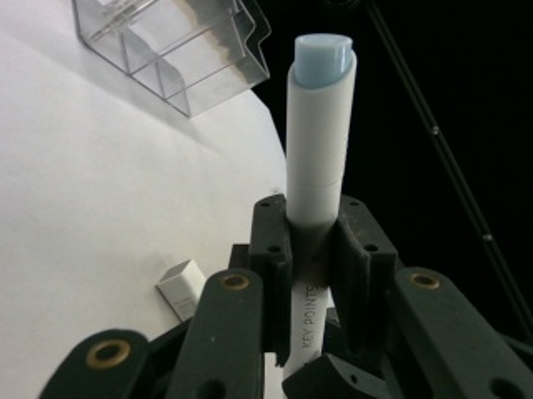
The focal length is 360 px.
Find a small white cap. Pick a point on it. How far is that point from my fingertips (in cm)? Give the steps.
Where the fingertips would meet: pixel (307, 223), depth: about 11.4 cm
Small white cap: pixel (182, 288), depth: about 20.4 cm
Forward = object depth - fingertip depth = 20.4 - 11.4 = 9.0 cm
Right of the fingertips: about -6.3 cm
Down from the fingertips: about 4.3 cm
Distance = sqrt(forward^2 + right^2 + down^2) = sqrt(9.0^2 + (-6.3)^2 + 4.3^2) = 11.8 cm
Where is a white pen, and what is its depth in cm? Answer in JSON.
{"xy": [318, 142], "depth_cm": 8.0}
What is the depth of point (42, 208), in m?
0.159
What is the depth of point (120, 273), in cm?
18.6
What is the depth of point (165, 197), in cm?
25.4
